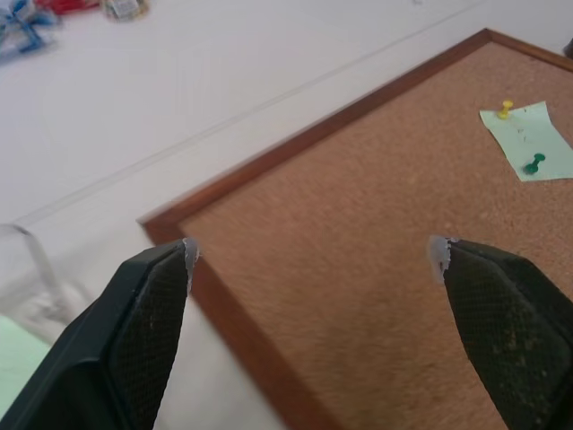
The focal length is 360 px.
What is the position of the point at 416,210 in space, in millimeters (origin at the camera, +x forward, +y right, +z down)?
(224, 83, -3)

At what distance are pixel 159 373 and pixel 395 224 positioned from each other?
0.17 m

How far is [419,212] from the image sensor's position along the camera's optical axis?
22.3cm

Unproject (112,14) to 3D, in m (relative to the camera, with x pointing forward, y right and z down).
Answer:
(0.454, -0.225, -0.260)

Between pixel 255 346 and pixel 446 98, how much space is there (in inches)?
9.46

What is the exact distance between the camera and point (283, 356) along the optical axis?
18.2 centimetres

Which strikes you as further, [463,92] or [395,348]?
[463,92]

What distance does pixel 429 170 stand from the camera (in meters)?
0.24

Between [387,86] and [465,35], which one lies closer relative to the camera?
[387,86]

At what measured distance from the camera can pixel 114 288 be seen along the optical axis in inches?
2.81

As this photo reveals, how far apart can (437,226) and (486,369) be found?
5.83 inches

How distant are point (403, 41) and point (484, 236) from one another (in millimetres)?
240

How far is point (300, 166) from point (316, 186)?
0.073 feet

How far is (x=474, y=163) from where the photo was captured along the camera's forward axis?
0.24 m

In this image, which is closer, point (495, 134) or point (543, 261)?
point (543, 261)

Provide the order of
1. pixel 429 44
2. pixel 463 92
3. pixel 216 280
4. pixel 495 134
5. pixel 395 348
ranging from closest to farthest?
pixel 395 348 → pixel 216 280 → pixel 495 134 → pixel 463 92 → pixel 429 44

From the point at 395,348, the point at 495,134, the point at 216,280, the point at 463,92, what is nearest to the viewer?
the point at 395,348

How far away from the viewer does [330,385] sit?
0.561 feet

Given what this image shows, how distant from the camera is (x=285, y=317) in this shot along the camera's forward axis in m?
0.19

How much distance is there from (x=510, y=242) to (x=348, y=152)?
12.0 cm

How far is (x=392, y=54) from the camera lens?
0.35 m

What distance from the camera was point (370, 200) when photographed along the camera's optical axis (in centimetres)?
23.3

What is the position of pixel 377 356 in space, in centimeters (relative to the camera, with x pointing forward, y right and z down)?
(17.6, 4.5, 7.1)
